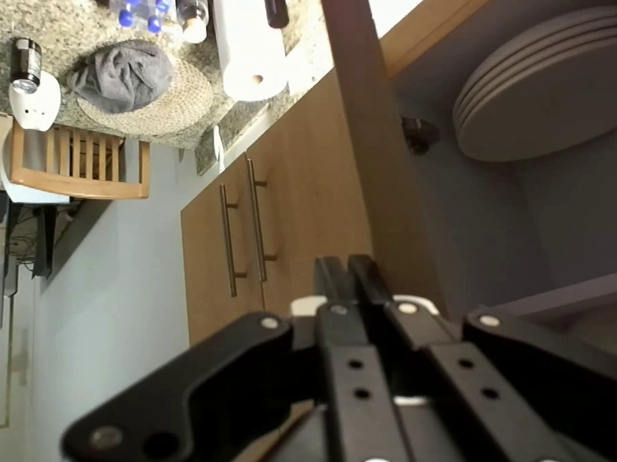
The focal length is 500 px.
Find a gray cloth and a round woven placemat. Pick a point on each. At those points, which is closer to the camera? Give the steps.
Gray cloth: at (126, 74), depth ~ 124.4 cm
Round woven placemat: at (192, 97), depth ~ 144.5 cm
Compare the depths: 124.4 < 144.5
Closer to the camera: gray cloth
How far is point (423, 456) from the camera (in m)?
0.083
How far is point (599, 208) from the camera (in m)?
0.662
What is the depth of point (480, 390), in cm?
9.0
